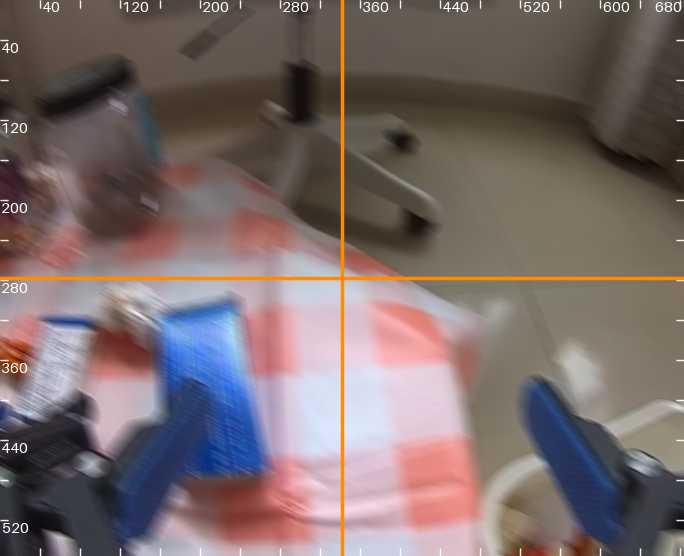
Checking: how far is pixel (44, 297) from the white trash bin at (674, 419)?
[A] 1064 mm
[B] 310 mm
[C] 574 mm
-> [C] 574 mm
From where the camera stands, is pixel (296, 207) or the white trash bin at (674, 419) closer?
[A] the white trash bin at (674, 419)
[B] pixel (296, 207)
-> [A] the white trash bin at (674, 419)
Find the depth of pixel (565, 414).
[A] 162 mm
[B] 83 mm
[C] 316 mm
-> [B] 83 mm
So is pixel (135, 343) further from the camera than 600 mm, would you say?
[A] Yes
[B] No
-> [B] No
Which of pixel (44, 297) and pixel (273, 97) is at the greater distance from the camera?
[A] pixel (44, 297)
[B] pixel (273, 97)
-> [B] pixel (273, 97)
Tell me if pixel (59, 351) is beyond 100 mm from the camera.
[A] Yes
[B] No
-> [A] Yes
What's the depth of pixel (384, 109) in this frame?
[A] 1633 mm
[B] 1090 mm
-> [B] 1090 mm
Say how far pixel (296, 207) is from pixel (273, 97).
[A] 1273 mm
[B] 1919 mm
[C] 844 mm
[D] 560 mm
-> [D] 560 mm
